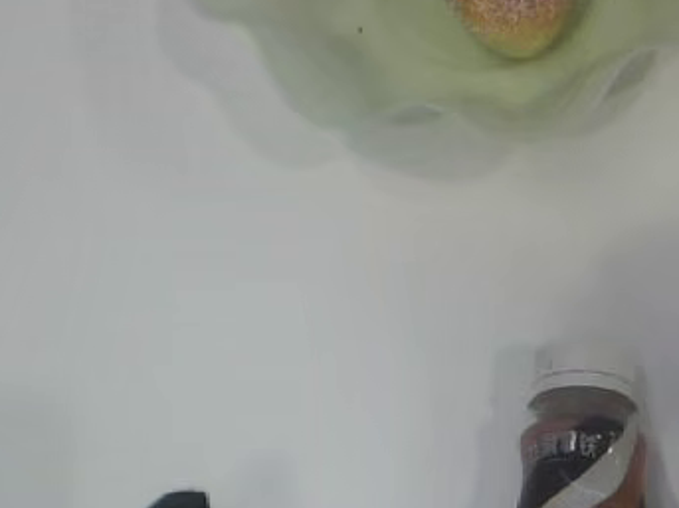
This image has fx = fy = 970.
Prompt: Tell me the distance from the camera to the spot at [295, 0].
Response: About 38.8 centimeters

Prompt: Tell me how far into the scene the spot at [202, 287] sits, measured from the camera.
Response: About 37.0 centimeters

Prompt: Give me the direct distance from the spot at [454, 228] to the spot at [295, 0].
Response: About 11.1 centimeters

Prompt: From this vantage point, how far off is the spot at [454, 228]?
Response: About 35.4 centimeters

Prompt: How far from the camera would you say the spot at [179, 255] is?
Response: About 37.8 centimeters

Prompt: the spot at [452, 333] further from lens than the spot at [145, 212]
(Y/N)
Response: N

